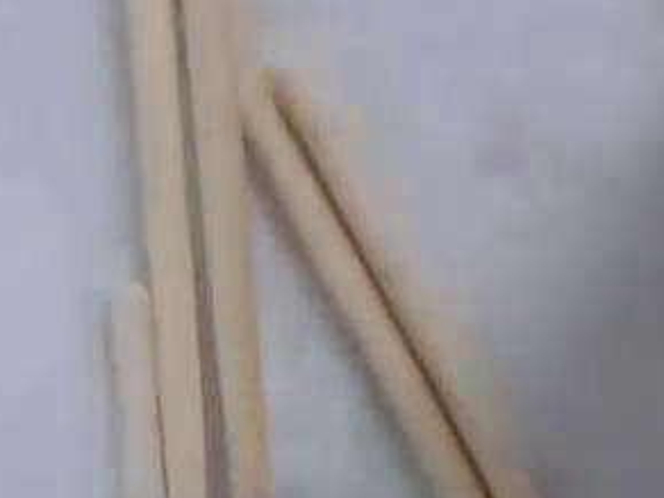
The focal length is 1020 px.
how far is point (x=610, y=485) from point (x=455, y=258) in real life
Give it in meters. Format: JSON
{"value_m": 0.037}
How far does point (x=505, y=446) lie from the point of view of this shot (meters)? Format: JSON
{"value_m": 0.135}
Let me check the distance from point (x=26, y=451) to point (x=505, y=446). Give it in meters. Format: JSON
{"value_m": 0.064}
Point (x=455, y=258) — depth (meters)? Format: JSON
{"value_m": 0.134}
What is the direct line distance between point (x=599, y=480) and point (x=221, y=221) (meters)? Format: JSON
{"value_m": 0.060}
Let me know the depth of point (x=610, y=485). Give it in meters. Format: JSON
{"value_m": 0.137}
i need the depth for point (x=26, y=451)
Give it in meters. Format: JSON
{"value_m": 0.135}
